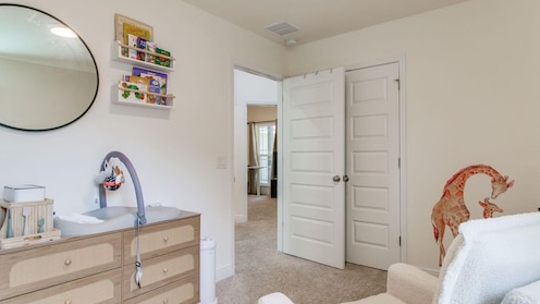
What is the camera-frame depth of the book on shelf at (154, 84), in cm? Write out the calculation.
Edges: (133, 67), (166, 104)
True size across the view: about 39.4 cm
Size in pixels = sqrt((166 - 133)^2 + (104 - 67)^2) = 50 px
Focal length: about 300 px
Distance = focal length * true size / size in pixels = 300 * 39.4 / 50 = 236.4 cm
